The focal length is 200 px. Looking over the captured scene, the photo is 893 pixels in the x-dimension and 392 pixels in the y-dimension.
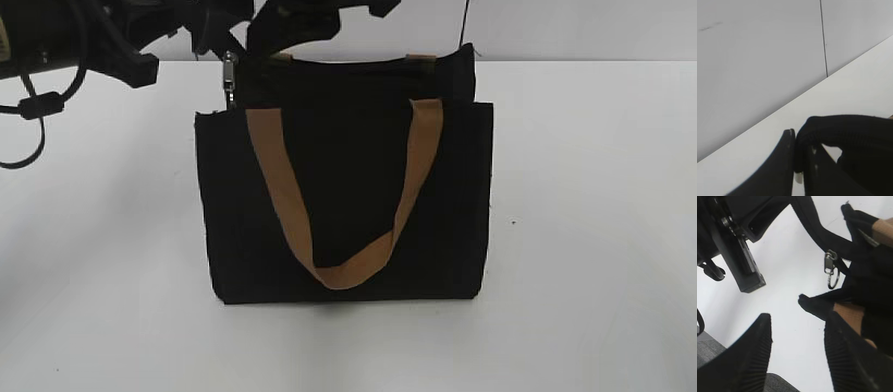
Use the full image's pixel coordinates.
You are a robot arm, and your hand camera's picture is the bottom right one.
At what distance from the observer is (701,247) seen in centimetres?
18.0

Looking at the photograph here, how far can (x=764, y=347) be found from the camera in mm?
101

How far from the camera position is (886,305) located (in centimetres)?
17.6

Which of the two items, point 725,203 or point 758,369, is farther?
point 725,203

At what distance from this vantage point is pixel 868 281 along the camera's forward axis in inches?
7.09

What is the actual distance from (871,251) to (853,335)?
4.39 inches

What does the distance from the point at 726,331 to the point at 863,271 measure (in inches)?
16.44

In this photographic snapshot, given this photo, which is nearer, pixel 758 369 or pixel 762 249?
pixel 758 369

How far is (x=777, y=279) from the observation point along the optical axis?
0.446 m

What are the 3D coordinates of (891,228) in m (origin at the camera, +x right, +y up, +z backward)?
(0.081, 0.055, -0.167)

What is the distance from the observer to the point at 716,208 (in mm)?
164

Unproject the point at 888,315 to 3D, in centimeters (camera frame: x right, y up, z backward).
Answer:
(8.4, -1.9, -18.0)

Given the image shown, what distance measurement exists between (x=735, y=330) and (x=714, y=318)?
0.080 m

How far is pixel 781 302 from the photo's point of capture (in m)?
0.438

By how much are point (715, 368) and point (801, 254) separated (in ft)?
1.222

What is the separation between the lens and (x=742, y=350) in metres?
0.080

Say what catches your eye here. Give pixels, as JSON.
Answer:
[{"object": "zipper", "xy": [830, 265]}]

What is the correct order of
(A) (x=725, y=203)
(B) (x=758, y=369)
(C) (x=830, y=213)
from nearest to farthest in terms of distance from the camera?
1. (B) (x=758, y=369)
2. (A) (x=725, y=203)
3. (C) (x=830, y=213)
